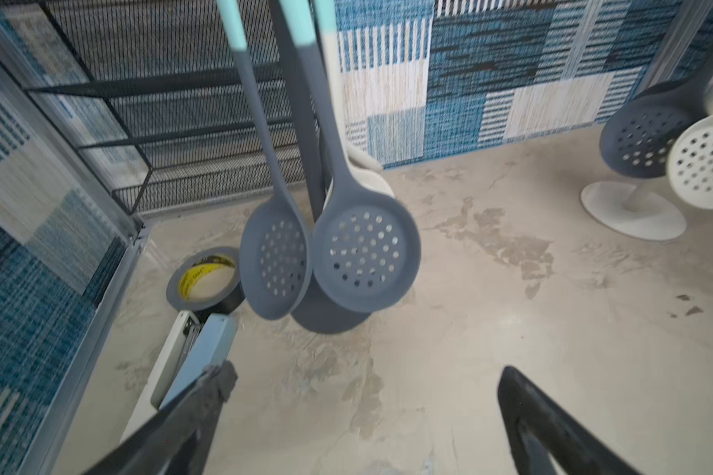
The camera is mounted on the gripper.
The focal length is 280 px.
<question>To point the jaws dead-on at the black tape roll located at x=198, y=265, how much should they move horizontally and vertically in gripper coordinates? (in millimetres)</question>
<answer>252 mm to the left, 161 mm down</answer>
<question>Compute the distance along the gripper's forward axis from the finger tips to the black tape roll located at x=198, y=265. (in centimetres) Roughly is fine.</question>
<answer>approx. 29 cm</answer>
